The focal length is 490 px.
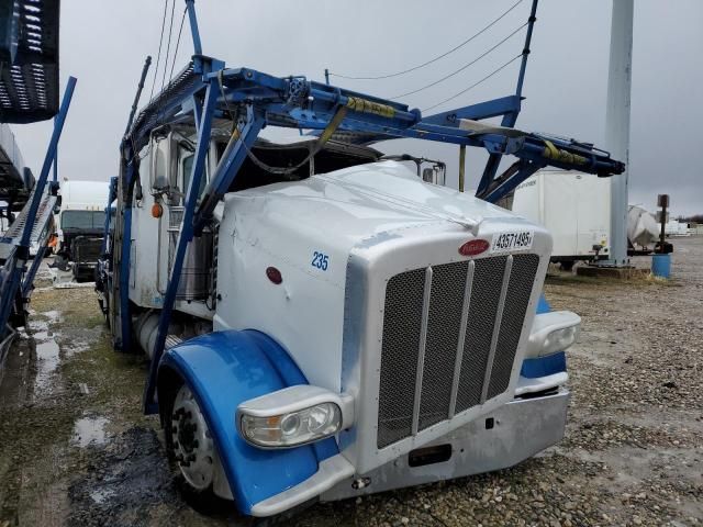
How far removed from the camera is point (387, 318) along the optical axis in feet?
7.35

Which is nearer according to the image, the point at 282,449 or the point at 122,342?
the point at 282,449

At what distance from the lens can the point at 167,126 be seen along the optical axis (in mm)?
3869

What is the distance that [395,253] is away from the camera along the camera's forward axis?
2.15m

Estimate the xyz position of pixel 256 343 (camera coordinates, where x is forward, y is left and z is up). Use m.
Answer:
(2.74, 0.53, -0.45)

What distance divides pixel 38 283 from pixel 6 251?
10376mm

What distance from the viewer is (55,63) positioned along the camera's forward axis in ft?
12.4

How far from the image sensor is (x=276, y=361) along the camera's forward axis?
2590 mm

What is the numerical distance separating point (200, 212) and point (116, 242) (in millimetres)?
2675

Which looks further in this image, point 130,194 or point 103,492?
point 130,194

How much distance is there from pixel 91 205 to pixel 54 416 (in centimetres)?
1366

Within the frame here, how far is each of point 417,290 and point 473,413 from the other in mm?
954

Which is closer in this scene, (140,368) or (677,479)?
(677,479)

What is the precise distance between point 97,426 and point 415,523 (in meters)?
2.89

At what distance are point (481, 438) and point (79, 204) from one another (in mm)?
16719

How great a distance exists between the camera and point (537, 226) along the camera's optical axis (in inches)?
110

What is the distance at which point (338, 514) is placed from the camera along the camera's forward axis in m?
2.84

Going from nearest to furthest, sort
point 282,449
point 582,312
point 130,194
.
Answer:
point 282,449, point 130,194, point 582,312

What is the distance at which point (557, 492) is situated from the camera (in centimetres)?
318

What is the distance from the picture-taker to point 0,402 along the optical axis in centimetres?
473

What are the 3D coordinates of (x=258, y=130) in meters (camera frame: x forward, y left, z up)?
(2.86, 0.55, 0.78)

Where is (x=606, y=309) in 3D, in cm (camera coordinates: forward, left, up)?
(1035, -543, -97)

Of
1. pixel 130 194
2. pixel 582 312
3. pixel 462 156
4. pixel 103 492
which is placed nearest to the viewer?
pixel 103 492
